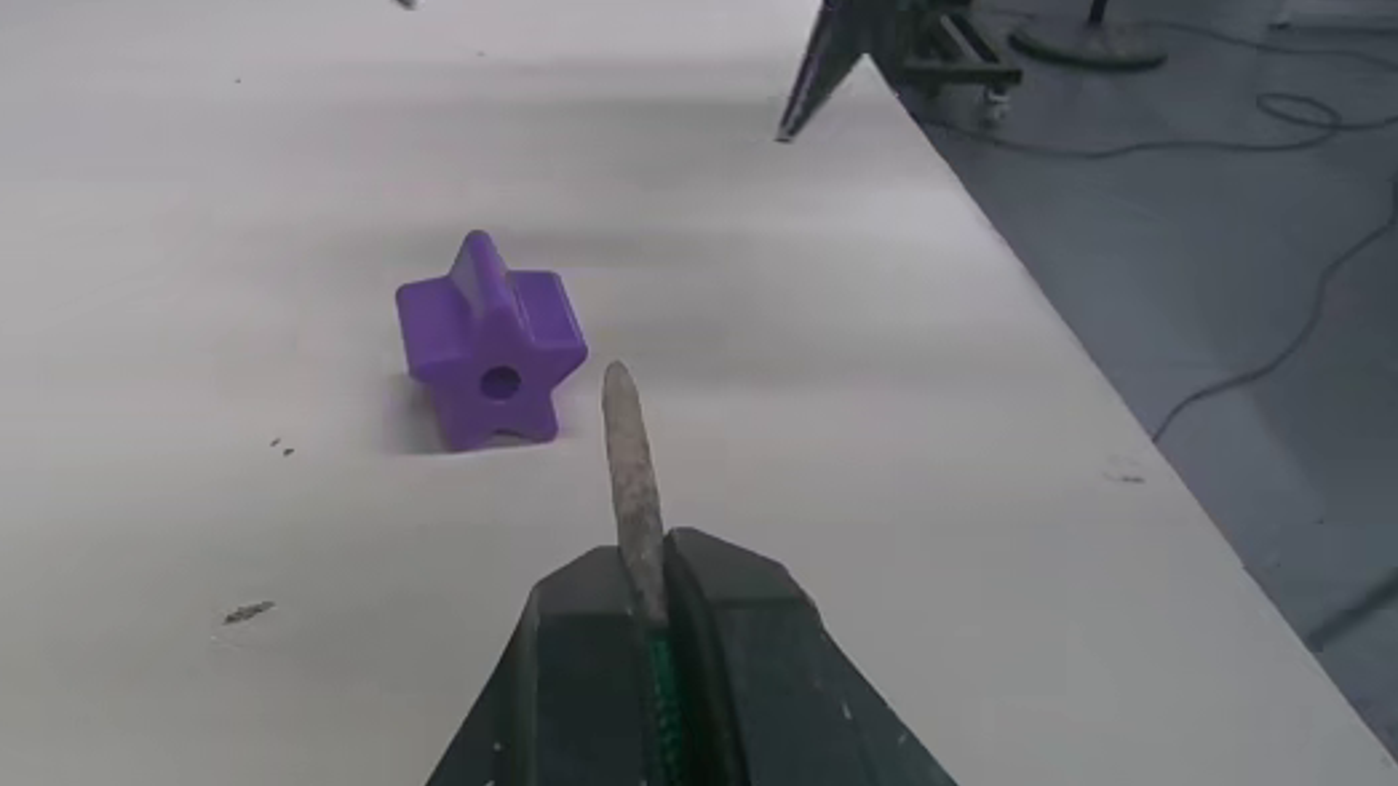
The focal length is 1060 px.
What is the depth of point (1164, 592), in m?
0.17
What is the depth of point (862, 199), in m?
0.29
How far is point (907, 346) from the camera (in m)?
0.23
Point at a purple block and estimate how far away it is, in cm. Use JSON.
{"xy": [490, 332], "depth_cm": 18.6}
